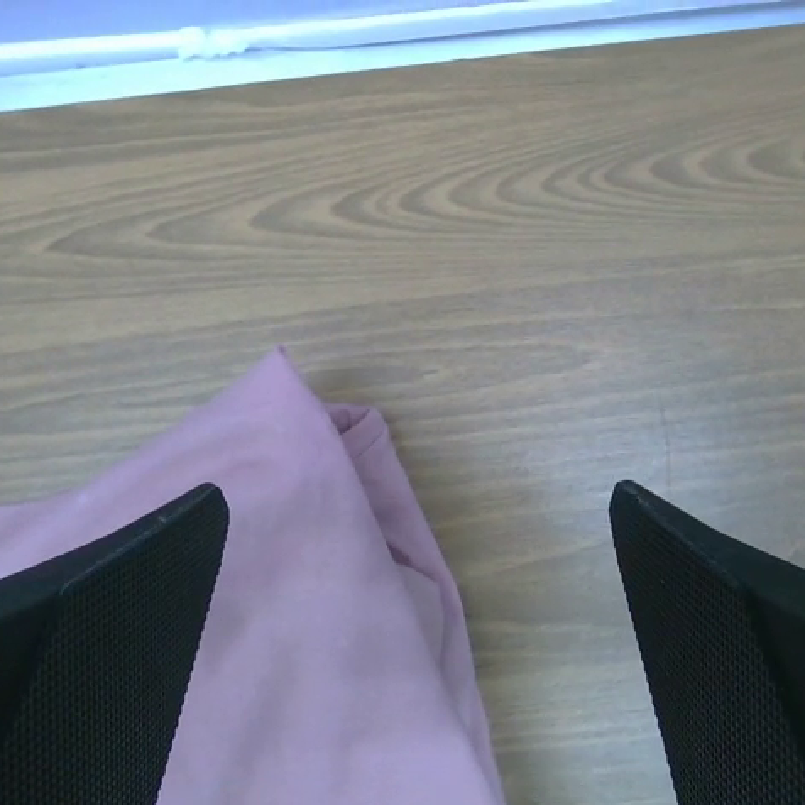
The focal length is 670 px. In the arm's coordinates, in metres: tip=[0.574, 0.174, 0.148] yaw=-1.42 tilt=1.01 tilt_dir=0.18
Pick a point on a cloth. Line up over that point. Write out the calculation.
Cloth: pixel (332, 697)
Where the gripper would land: (440, 500)
Gap right in the picture ~ -0.037 m
Gap up in the picture ~ -0.067 m
Picture right, in the arm's axes = (cos(yaw), sin(yaw)) = (cos(-1.42), sin(-1.42)) = (0.150, -0.989)
Picture up, in the arm's axes = (-sin(yaw), cos(yaw)) = (0.989, 0.150)
Move = gap right * picture right + gap up * picture up = -0.037 * (0.150, -0.989) + (-0.067) * (0.989, 0.150) = (-0.072, 0.027) m
New position = tip + move = (0.574, 0.174) + (-0.072, 0.027) = (0.502, 0.201) m
Length of the move = sqrt((-0.072)**2 + 0.027**2) = 0.077 m
Lined up to begin with (within 0.02 m)? 0.077 >= 0.02, so no
